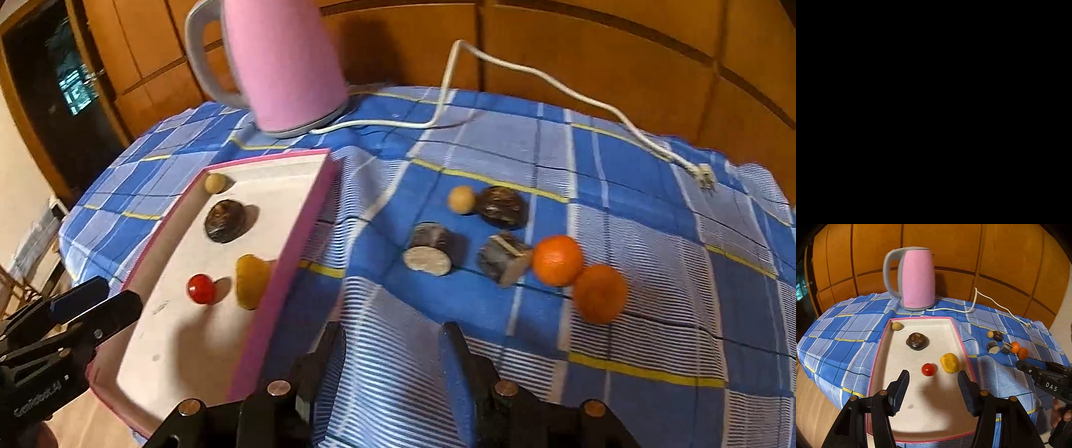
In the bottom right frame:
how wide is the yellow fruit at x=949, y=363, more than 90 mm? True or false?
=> false
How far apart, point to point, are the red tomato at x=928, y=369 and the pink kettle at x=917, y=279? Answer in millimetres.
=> It comes to 290 mm.
